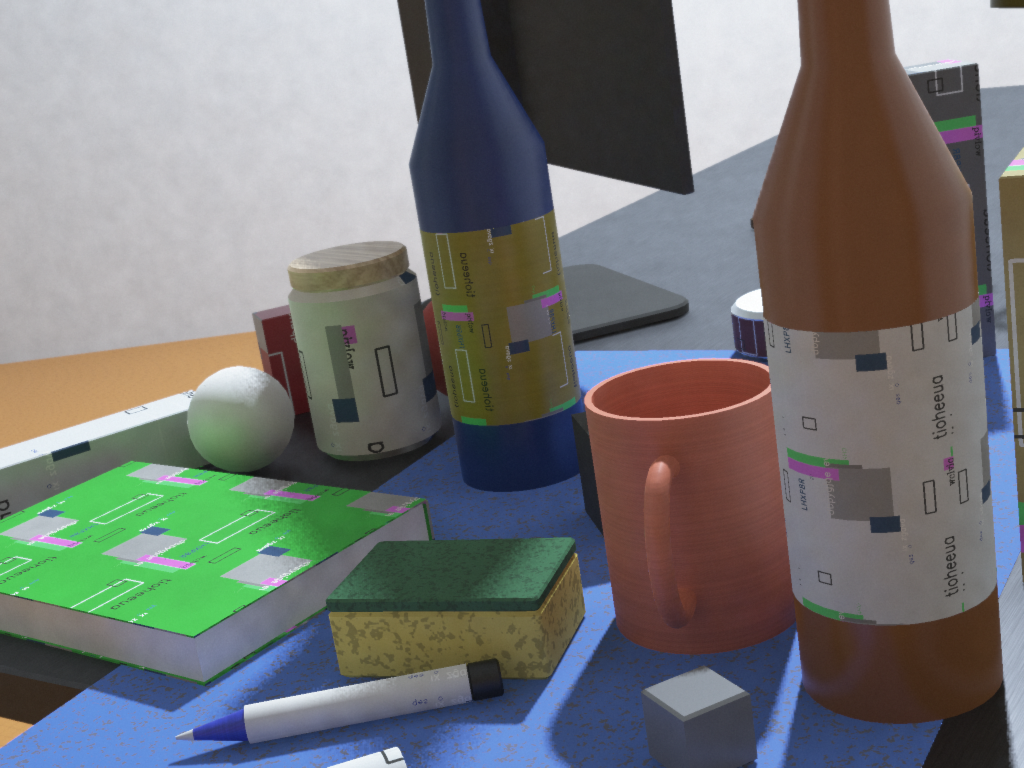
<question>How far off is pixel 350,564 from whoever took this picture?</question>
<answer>Approx. 0.734 meters</answer>
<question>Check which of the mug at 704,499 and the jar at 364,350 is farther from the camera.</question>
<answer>The jar</answer>
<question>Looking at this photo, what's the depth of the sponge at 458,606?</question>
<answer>Approx. 0.617 meters</answer>
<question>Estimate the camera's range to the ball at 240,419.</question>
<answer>Approx. 0.907 meters</answer>
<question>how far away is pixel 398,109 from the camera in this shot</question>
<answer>Approx. 4.118 meters</answer>
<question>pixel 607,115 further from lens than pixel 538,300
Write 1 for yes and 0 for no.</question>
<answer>1</answer>
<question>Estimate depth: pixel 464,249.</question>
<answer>Approx. 0.799 meters</answer>
